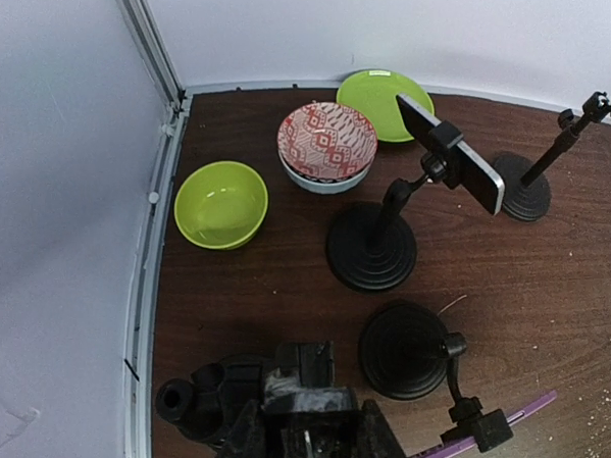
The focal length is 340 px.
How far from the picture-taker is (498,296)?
391 millimetres

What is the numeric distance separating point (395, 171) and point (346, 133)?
89 millimetres

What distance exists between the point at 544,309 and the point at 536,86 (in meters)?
0.418

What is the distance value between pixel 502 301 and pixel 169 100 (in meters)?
0.612

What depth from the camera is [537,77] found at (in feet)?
1.615

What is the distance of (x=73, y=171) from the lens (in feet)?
1.046

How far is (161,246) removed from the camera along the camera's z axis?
0.441m

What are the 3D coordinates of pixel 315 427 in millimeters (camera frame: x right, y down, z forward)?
(2, 49, 76)

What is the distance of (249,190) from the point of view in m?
0.423

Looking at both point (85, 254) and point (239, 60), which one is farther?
point (239, 60)

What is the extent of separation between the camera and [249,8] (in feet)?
1.384

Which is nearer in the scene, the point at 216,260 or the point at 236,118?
the point at 216,260

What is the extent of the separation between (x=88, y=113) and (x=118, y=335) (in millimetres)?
286

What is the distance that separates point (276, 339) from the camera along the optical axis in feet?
1.248

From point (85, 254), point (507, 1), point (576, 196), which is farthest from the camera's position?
point (576, 196)

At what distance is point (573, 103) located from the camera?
0.528 meters

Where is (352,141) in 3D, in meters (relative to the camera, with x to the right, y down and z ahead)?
(0.061, -0.114, 0.435)

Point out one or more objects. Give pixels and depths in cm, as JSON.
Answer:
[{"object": "green plate", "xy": [380, 92], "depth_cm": 51.3}, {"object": "green bowl", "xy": [220, 204], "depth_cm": 43.2}, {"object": "red patterned bowl", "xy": [326, 146], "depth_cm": 44.5}]
